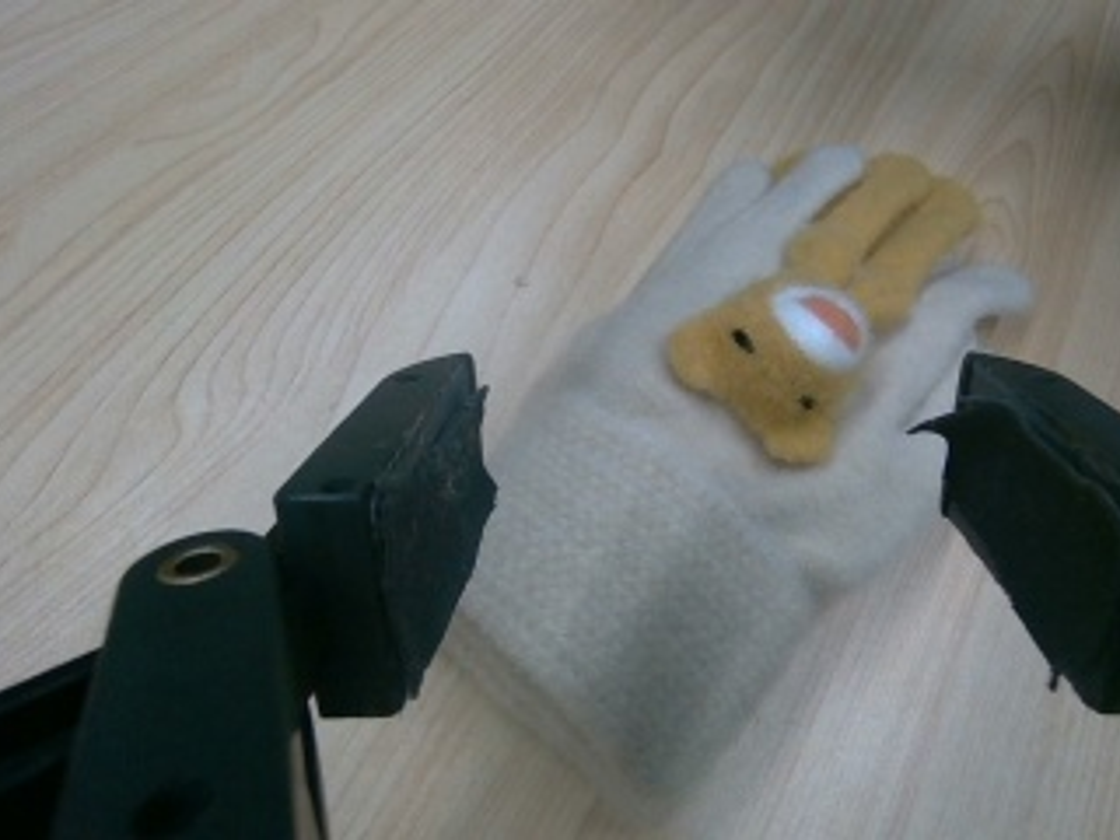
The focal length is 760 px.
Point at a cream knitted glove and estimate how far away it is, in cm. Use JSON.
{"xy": [673, 551], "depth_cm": 14.8}
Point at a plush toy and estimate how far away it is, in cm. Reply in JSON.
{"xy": [771, 351], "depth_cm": 15.5}
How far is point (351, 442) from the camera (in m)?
0.080
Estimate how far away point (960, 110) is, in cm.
29.3
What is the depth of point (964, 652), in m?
0.190
